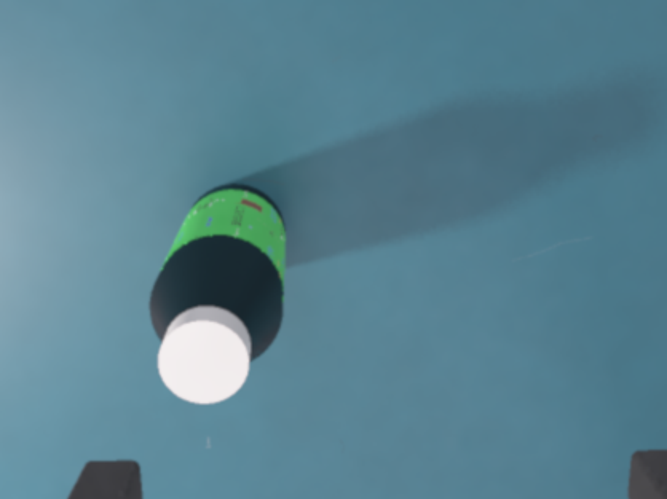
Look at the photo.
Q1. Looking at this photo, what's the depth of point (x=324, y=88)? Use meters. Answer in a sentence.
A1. Seen from the camera, point (x=324, y=88) lies at a depth of 0.390 m.

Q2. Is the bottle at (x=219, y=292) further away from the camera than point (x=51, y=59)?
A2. no

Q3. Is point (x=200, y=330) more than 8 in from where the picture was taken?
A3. yes

